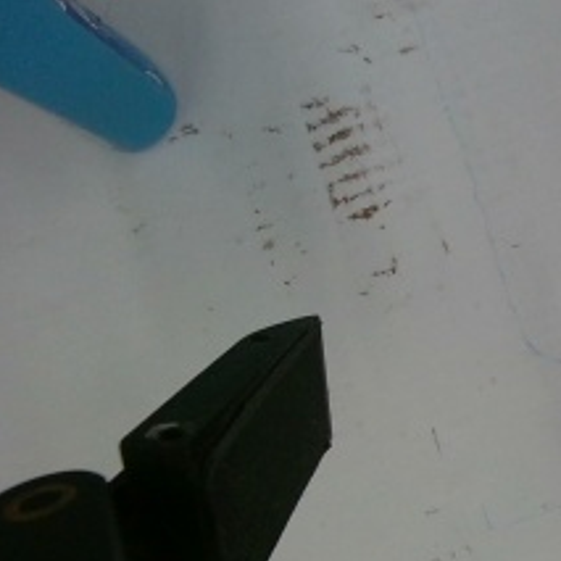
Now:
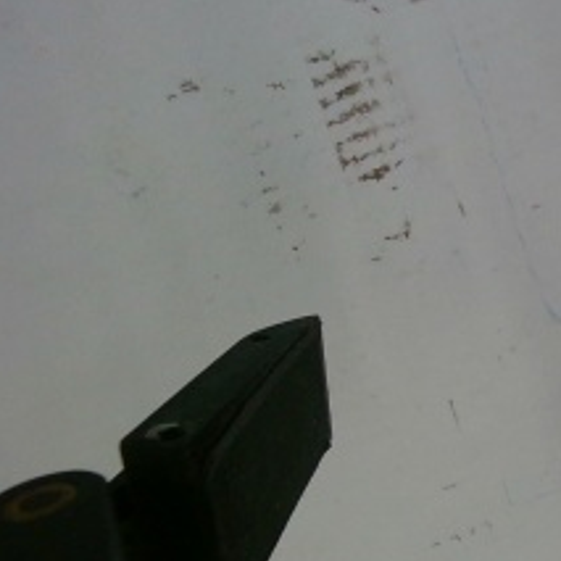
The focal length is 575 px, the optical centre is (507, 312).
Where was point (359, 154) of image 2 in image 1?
[349, 194]
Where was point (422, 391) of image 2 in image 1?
[406, 419]
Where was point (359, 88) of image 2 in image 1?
[350, 133]
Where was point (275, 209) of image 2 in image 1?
[268, 245]
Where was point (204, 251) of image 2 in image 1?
[199, 284]
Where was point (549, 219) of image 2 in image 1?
[528, 257]
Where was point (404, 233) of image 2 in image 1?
[391, 269]
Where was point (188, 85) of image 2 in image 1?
[188, 128]
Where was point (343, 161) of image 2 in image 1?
[334, 201]
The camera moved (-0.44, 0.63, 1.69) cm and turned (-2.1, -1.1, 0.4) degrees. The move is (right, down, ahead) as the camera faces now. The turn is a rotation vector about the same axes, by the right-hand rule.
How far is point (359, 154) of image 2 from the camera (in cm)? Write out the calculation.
Match in image 1: (349, 194)
Lens distortion: small
Without the rotation = (349, 194) rotated by (2.1, 1.1, -0.4) degrees = (359, 174)
Shift in y = 174 - 154 = 20 px
Pixels from centre = 174 - 312 = -138 px
Depth = (focal length * move down - pixels from centre * move ahead) / shift = (575 * 0.63 - (-138) * 1.69) / 20 = (362.25 - (-233.22)) / 20 = 595.47 / 20 = 29.8 cm
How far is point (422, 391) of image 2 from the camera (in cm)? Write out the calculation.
Match in image 1: (406, 419)
Lens distortion: small
Without the rotation = (406, 419) rotated by (2.1, 1.1, -0.4) degrees = (419, 398)
Shift in y = 398 - 391 = 7 px, too small to triangulate
Depth by eye ≈ 30.3 cm
